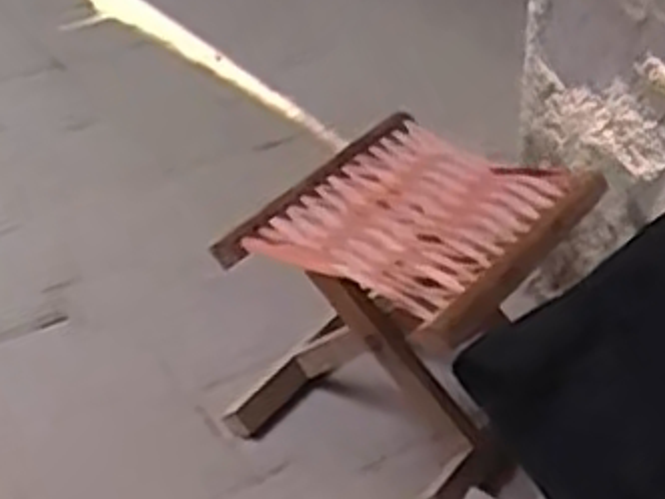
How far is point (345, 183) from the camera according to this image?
1208 mm

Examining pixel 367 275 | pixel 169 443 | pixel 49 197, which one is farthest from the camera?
pixel 49 197

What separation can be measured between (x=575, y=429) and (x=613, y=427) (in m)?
0.031

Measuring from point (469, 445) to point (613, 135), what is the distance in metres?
0.359

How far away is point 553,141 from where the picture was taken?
1.312m

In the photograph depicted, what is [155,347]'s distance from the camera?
4.508ft

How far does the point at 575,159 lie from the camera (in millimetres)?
1293

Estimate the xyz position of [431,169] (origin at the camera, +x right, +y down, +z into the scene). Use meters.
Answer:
(0.103, -0.083, 1.229)

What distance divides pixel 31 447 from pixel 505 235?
539 mm

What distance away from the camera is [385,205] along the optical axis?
1155 mm

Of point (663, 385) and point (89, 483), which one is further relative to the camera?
point (89, 483)

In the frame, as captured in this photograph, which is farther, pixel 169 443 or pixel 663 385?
pixel 169 443

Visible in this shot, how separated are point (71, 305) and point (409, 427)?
0.459 m

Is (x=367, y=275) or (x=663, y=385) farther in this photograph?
(x=367, y=275)

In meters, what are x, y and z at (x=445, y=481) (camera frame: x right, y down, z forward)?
(0.109, 0.224, 1.129)

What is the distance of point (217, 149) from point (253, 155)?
6.1 centimetres

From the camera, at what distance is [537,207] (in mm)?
1172

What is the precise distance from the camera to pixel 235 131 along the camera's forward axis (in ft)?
5.794

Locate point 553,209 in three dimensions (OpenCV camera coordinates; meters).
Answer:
(0.217, -0.039, 1.154)

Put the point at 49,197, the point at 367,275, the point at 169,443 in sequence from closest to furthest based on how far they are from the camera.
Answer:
the point at 367,275
the point at 169,443
the point at 49,197

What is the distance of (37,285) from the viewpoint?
1463 mm

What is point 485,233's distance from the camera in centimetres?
115.6

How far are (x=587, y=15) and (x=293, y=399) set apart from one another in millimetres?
507
